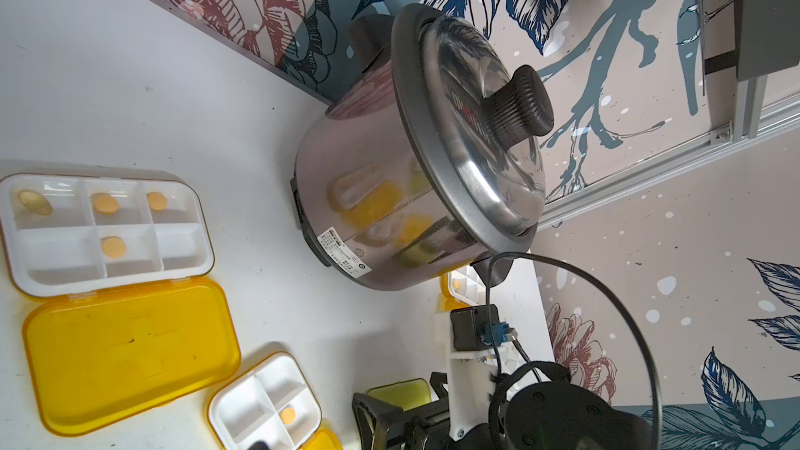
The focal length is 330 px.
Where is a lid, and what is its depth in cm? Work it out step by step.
Pixel: (129, 347)
Endpoints: (117, 289), (146, 408)
Size in pixels = sqrt((146 - 117)**2 + (408 - 289)**2) = 122 px
True size ~ 7.2 cm
Distance = focal length * true size / size in pixels = 330 * 7.2 / 122 = 19.5 cm
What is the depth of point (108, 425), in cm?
18.2
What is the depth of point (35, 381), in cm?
16.9
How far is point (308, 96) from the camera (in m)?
0.38
